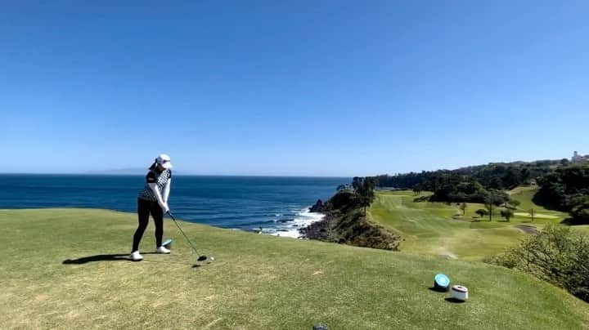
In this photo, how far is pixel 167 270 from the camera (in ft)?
21.9

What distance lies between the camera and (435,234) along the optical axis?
40.9 metres

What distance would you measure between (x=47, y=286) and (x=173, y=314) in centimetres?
284

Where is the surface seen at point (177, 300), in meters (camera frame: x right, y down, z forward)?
(-1.84, 2.14, 5.09)

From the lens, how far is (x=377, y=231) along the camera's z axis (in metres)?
46.3

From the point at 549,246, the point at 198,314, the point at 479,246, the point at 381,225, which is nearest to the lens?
the point at 198,314

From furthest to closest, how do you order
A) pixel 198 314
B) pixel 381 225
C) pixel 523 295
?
pixel 381 225
pixel 523 295
pixel 198 314

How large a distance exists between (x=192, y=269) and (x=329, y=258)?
317cm

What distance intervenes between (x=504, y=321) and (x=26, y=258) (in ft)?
31.8

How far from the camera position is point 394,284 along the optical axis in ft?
19.4

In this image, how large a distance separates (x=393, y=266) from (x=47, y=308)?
20.8ft

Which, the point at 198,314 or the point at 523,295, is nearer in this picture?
the point at 198,314

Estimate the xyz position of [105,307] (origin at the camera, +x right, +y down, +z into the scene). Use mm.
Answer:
(-2812, 2120, 4789)

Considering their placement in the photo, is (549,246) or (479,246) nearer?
(549,246)

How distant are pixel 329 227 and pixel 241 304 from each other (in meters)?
59.3

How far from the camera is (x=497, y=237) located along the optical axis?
36438 mm

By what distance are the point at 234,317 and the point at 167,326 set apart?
870 millimetres

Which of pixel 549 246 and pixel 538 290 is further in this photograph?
pixel 549 246

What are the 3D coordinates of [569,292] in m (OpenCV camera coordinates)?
(6.14, 2.86, 7.20)

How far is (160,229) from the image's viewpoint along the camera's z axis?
318 inches

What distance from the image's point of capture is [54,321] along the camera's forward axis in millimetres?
4344

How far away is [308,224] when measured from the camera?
66.2 metres

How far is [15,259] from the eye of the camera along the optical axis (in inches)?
294
